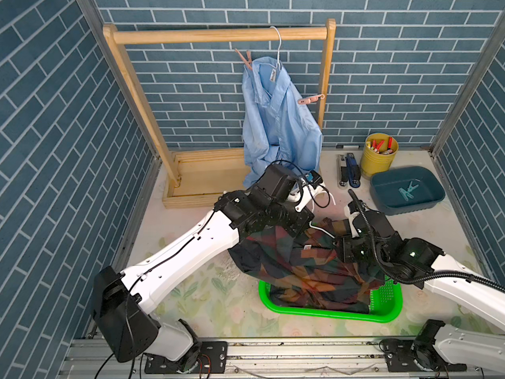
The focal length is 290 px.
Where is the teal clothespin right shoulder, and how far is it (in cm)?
(406, 194), 107.7 cm
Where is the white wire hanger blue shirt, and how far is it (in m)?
(279, 66), 0.778 m
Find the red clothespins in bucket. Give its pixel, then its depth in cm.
(373, 144), 107.1 cm
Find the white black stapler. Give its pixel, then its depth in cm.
(344, 175), 108.0 cm
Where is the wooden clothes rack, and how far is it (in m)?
(195, 177), 1.136 m
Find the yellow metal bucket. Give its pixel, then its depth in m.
(379, 150), 1.090 m
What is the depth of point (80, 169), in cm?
80.3
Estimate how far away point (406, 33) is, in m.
0.906
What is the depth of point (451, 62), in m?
0.979
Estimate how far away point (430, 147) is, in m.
1.271
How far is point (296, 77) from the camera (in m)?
1.012
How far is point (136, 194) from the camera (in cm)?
113.5
